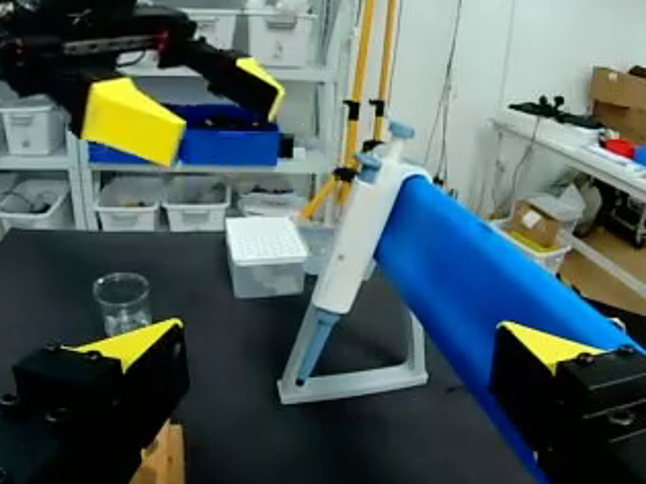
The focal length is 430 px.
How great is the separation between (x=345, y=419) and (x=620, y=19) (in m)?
3.654

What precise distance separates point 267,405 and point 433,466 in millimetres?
180

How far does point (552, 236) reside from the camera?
1.994m

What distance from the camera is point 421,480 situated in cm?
35.3

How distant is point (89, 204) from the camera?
5.841 ft

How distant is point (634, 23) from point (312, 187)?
2.994 meters

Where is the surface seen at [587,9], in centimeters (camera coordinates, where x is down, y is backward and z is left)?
(-164.9, -240.9, -196.3)

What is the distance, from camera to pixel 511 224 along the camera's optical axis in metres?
2.178

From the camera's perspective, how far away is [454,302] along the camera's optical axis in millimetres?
222

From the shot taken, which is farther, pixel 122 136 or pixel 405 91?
pixel 405 91

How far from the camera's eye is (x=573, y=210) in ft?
8.009

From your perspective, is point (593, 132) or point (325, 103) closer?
point (593, 132)

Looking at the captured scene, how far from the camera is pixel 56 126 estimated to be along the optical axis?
168.8cm

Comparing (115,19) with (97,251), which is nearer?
(115,19)

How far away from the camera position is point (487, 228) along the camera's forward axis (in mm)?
221

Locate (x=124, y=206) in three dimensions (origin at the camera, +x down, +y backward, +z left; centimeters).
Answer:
(-14.3, -188.5, 93.7)

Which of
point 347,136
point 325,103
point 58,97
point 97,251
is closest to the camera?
point 58,97

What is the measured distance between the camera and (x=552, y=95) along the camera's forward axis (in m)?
2.662

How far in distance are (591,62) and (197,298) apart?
10.861 ft

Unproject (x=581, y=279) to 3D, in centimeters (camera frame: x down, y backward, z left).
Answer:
(26.6, -216.0, -146.3)

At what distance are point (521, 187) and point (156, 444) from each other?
3.047 m

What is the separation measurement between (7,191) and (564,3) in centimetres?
364.8

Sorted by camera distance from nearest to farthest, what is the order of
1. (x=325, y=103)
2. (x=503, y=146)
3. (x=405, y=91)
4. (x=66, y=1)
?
(x=66, y=1)
(x=325, y=103)
(x=405, y=91)
(x=503, y=146)
